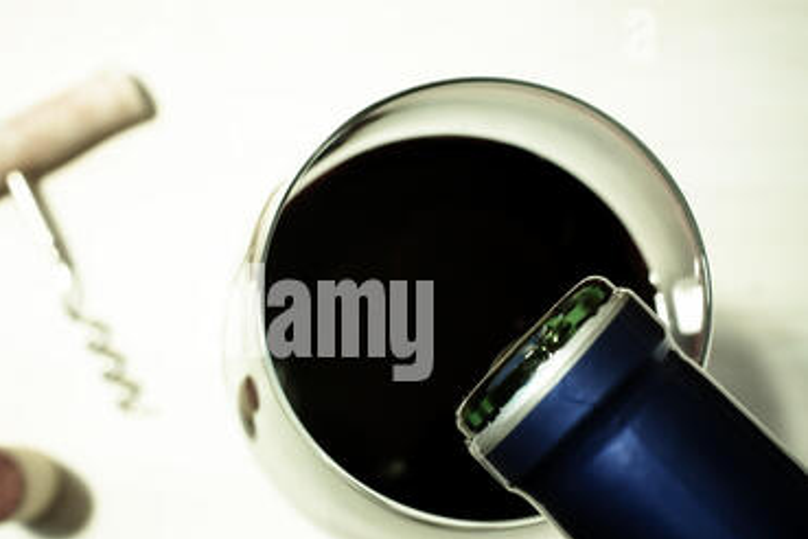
The vector from the wine cork @ (3,485) to the corkscrew shaft @ (73,288) has a length of fifty-seven millimetres.
The vector from point (132,123) to the corkscrew @ (16,178) has a length of thirty-four millimetres.
The vector from point (147,364) to point (325,250) has a length of sixty-seven millimetres.
Measured from the camera, the corkscrew shaft is three hundred thirty-eight millimetres away.
